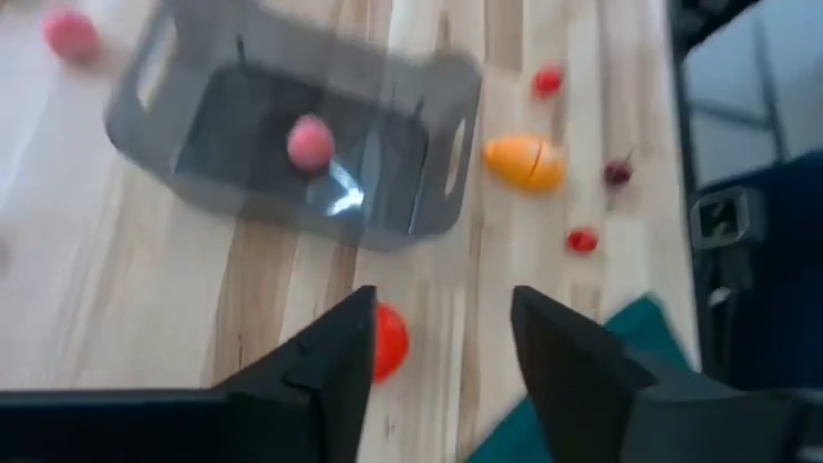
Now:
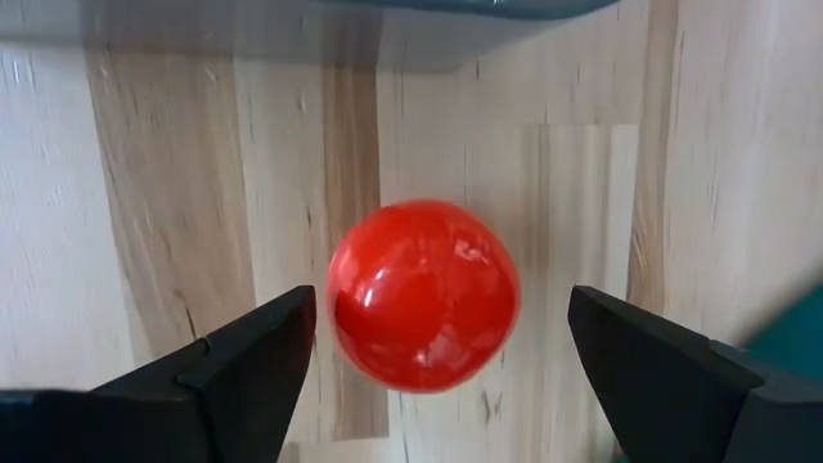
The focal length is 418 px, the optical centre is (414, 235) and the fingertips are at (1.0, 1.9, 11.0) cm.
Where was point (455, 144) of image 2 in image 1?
[387, 284]
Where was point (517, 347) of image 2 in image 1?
[406, 395]
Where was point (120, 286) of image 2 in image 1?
[210, 330]
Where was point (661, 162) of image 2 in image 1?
[475, 308]
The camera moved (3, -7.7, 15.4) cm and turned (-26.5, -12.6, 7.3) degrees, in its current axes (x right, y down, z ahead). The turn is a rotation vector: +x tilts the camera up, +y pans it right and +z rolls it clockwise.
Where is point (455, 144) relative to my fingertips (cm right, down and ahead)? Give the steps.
Match in image 1: (387, 284)
Lens distortion: small
Without the rotation = (387, 284) rotated by (26.5, 12.6, -7.3) degrees = (476, 81)
Shift in y = 81 - 144 = -63 px
Pixels from centre = 81 - 235 = -154 px
Depth = (focal length * move down - pixels from centre * move ahead) / shift = (418 * (-7.7) - (-154) * 15.4) / (-63) = (-3218.6 - (-2371.6)) / (-63) = -847 / (-63) = 13.4 cm
Right of the camera = (x - centre x) * depth / focal length = (455 - 414) * 13.4 / 418 = 1.3 cm
Down from the camera = (y - centre y) * depth / focal length = (144 - 235) * 13.4 / 418 = -2.9 cm
From the fingertips = (right, down, depth) - fingertips = (1.3, -2.9, 13.4) - (1.0, 1.9, 11.0) = (0.3, -4.8, 2.4) cm
Would closing now pinch that exact spot? no
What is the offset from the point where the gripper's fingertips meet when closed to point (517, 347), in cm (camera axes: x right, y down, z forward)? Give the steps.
Match in image 1: (406, 395)
Lens distortion: small
Without the rotation = (406, 395) rotated by (26.5, 12.6, -7.3) degrees = (506, 189)
Shift in y = 189 - 347 = -158 px
Pixels from centre = 189 - 235 = -46 px
Depth = (focal length * move down - pixels from centre * move ahead) / shift = (418 * (-7.7) - (-46) * 15.4) / (-158) = (-3218.6 - (-708.4)) / (-158) = -2510.2 / (-158) = 15.9 cm
Right of the camera = (x - centre x) * depth / focal length = (517 - 414) * 15.9 / 418 = 3.9 cm
Down from the camera = (y - centre y) * depth / focal length = (347 - 235) * 15.9 / 418 = 4.3 cm
From the fingertips = (right, down, depth) - fingertips = (3.9, 4.3, 15.9) - (1.0, 1.9, 11.0) = (2.9, 2.4, 4.9) cm
Would closing now pinch that exact spot? no
